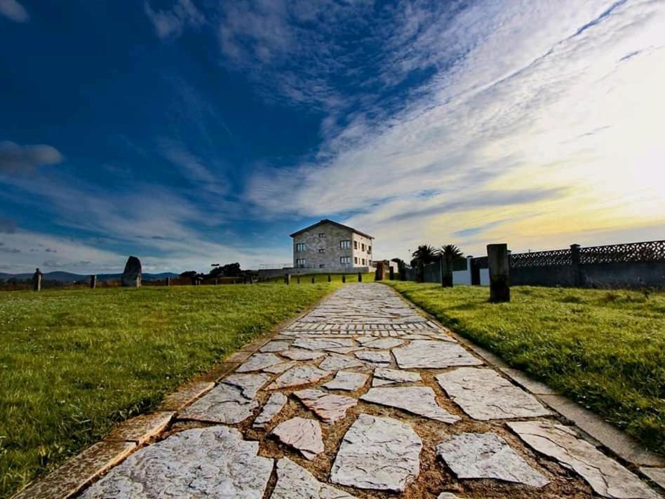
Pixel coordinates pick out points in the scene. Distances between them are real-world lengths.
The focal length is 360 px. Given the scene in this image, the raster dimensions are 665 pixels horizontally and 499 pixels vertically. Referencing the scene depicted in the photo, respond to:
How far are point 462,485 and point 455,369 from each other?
1.98m

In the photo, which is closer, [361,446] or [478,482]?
[478,482]

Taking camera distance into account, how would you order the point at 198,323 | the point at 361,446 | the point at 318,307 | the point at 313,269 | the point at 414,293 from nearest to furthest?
the point at 361,446 → the point at 198,323 → the point at 318,307 → the point at 414,293 → the point at 313,269

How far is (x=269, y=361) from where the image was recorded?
4.05 meters

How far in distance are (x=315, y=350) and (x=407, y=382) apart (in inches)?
62.7

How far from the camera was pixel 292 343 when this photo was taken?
5.01 meters

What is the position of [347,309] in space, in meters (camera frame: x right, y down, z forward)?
(0.38, 1.51, 8.95)

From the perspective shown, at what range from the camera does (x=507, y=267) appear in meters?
8.58

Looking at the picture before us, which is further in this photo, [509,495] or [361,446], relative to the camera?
[361,446]

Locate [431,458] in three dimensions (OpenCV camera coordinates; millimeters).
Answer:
(541, 1142, 1942)

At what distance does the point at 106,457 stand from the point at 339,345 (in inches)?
122

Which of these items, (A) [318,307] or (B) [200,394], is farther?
(A) [318,307]

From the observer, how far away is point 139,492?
170 centimetres

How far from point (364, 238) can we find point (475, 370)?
189 ft

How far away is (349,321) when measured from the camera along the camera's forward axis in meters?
6.83

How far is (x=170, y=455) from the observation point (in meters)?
2.03

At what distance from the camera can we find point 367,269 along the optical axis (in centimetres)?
4971

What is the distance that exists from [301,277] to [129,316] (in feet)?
115

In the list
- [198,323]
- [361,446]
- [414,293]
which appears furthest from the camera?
[414,293]

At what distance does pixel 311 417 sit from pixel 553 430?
5.12 feet

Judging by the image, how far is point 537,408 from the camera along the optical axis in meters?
2.57

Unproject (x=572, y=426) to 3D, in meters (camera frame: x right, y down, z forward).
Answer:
(1.53, 1.13, 2.27)

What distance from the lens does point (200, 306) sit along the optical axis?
9.31 meters
